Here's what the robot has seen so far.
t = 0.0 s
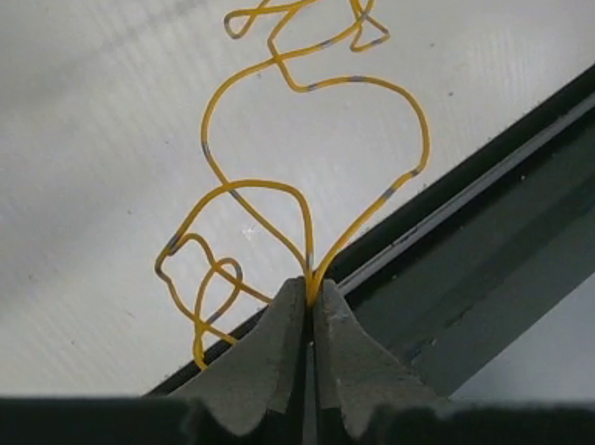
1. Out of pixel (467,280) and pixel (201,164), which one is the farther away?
pixel (467,280)
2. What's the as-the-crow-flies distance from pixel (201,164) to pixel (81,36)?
about 6.3 cm
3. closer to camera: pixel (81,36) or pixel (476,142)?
pixel (81,36)
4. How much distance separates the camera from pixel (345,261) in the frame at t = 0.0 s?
about 29.7 cm
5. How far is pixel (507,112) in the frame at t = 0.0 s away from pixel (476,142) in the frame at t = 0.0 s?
about 2.3 cm
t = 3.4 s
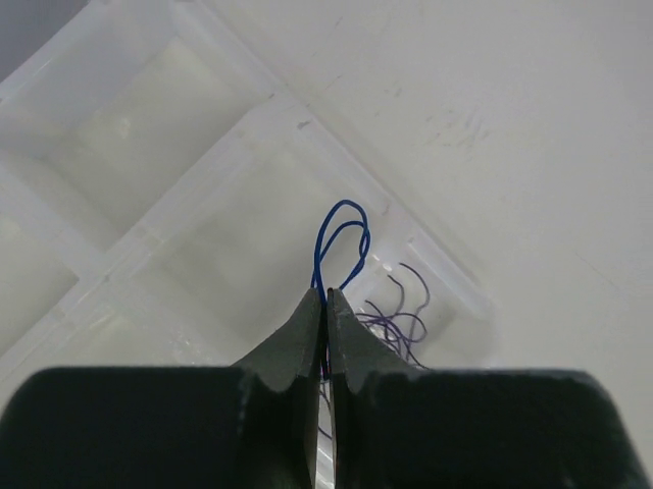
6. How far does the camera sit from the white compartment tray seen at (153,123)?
about 31.8 cm
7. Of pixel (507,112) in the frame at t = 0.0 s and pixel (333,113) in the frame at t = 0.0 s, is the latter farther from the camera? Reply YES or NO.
NO
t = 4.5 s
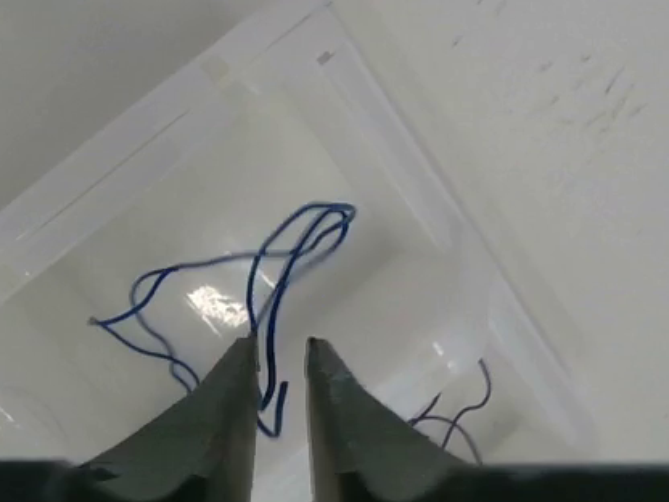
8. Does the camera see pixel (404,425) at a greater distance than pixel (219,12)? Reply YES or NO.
NO
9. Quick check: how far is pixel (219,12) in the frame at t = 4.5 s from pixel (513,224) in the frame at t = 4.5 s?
about 17.0 cm
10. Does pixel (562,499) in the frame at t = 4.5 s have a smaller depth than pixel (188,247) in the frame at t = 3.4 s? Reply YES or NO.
YES
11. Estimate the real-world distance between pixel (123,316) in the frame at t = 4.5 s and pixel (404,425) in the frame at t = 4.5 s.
about 20.0 cm
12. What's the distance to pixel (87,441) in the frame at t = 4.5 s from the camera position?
about 26.7 cm
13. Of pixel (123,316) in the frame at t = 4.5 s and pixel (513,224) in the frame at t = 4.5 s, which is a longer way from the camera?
pixel (513,224) in the frame at t = 4.5 s
